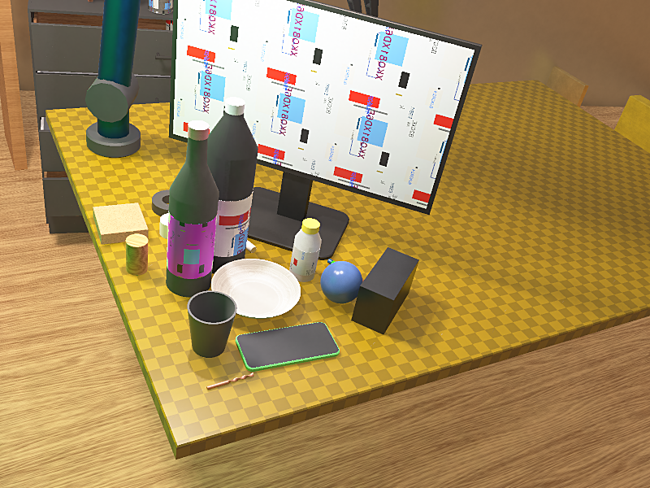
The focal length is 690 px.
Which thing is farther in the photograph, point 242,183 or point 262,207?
point 262,207

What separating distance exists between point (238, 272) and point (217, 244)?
65 mm

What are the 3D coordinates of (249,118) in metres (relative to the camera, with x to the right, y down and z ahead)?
(-0.139, -0.230, 1.259)

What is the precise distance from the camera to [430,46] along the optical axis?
43.19 inches

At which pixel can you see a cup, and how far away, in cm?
(210, 311), 106.5 cm

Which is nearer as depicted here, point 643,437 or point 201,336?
point 201,336

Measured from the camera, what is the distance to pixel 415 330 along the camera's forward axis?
1177mm

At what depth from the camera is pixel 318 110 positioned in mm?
1211

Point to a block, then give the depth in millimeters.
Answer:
(384, 290), 1125 millimeters

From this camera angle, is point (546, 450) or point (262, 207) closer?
point (262, 207)

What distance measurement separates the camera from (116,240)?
1.227 meters

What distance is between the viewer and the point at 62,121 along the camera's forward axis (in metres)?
1.538

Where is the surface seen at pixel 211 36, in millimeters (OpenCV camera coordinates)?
(-196, -359, 1191)

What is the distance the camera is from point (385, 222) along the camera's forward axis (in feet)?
4.691

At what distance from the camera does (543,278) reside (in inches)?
53.69

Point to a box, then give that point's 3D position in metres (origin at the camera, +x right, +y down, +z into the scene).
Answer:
(119,222), at (-0.372, -0.039, 1.242)

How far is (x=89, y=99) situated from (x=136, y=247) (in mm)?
416

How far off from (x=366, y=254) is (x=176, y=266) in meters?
0.387

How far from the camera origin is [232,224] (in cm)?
114.9

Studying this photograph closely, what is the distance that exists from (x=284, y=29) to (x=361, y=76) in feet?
0.494

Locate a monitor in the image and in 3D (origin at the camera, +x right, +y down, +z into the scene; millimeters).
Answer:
[322, 102], at (-4, -246, 1201)
